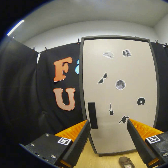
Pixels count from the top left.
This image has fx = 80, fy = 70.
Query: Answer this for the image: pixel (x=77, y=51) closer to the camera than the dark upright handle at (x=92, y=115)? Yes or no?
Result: No.
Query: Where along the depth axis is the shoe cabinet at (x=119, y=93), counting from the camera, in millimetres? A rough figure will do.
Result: 304
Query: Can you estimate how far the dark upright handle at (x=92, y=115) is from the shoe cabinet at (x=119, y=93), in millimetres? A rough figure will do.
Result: 156
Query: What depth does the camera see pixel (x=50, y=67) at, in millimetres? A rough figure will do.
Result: 1123
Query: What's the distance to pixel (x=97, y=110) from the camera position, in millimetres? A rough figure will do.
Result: 322
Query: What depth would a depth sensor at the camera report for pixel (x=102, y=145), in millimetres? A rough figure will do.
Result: 309
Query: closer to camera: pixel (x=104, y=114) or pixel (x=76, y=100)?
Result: pixel (x=104, y=114)
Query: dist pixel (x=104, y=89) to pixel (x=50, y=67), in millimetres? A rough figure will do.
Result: 1040
